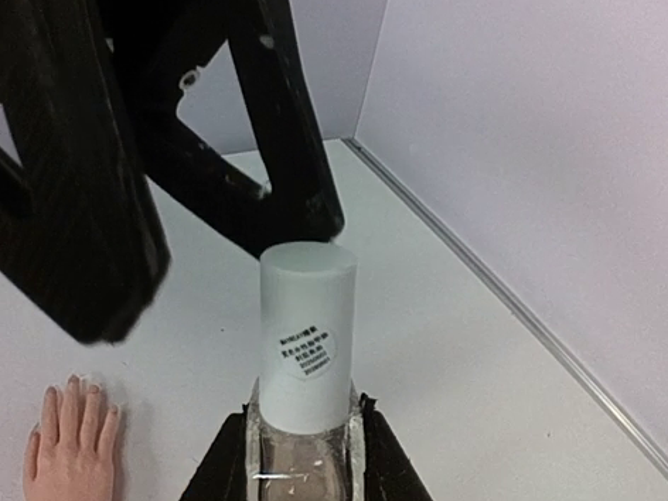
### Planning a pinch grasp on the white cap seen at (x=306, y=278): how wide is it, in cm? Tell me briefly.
1.5 cm wide.

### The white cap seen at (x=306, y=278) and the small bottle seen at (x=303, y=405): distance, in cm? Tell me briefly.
Roughly 2.2 cm in a straight line.

